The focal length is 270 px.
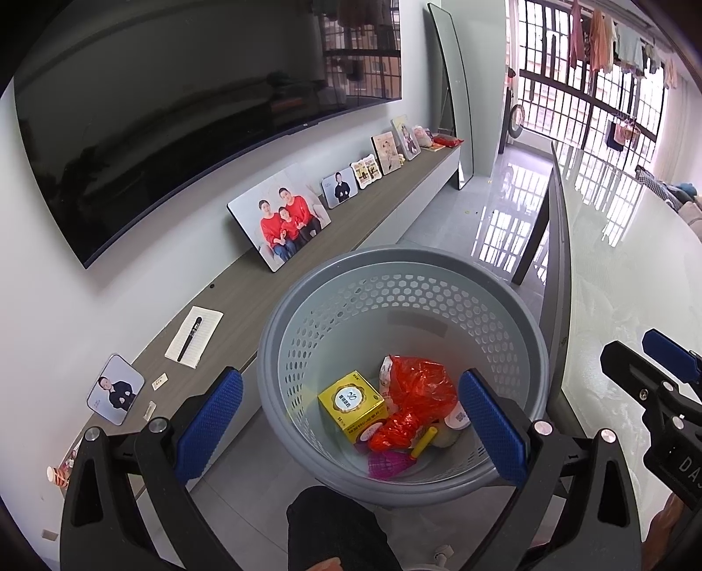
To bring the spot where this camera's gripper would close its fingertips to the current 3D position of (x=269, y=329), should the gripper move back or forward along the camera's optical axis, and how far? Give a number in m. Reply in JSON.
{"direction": "forward", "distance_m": 0.102}

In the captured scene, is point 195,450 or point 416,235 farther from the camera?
point 416,235

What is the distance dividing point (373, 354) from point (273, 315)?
18.5cm

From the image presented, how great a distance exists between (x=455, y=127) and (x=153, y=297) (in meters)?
1.940

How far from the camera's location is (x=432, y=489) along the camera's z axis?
0.133m

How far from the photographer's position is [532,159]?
97.42 inches

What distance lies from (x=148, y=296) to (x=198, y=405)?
0.714m

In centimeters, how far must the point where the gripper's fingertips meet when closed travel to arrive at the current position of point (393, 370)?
23.9

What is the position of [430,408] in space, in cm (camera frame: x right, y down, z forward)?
(10.0, 14.3, 30.7)

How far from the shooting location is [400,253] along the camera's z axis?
0.999 ft

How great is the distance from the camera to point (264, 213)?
28.99 inches

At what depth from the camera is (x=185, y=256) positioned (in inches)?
25.53

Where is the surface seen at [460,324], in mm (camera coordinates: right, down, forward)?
(141, 39, 325)

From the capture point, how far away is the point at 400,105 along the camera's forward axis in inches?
48.40

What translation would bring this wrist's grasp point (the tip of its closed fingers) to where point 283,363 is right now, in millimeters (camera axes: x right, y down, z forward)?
(-63, 29, 110)

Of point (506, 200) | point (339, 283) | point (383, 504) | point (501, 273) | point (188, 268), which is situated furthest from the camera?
point (506, 200)

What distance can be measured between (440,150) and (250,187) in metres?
1.201

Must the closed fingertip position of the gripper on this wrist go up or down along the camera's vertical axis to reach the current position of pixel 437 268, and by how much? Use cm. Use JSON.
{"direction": "up", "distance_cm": 6.5}

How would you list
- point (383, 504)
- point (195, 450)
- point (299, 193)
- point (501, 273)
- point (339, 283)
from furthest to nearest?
point (501, 273), point (299, 193), point (339, 283), point (383, 504), point (195, 450)

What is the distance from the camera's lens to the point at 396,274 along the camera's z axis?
0.321 m

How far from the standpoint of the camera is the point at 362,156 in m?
1.146

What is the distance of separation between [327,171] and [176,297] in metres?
0.732

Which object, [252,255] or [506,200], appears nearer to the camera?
[252,255]

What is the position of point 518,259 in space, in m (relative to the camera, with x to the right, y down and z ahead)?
(0.963, -0.200, 1.317)

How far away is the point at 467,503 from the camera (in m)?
0.595

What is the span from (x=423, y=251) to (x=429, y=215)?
1447 mm

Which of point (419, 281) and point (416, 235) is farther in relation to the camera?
point (416, 235)
